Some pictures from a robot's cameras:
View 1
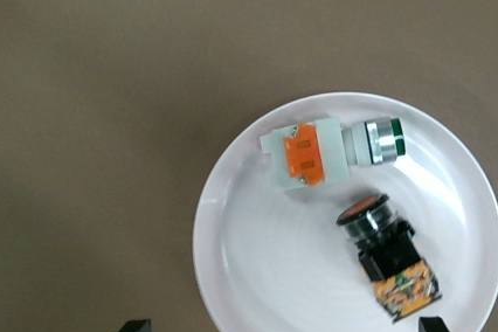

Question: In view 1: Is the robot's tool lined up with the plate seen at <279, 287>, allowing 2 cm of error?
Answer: No

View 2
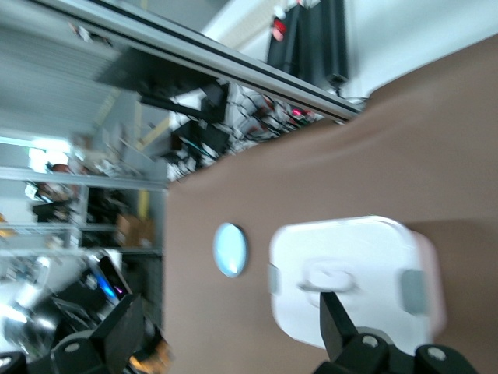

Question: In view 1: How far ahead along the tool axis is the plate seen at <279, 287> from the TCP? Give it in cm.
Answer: Approximately 12.2 cm

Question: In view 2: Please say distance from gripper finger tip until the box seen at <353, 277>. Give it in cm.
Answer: Approximately 43.0 cm

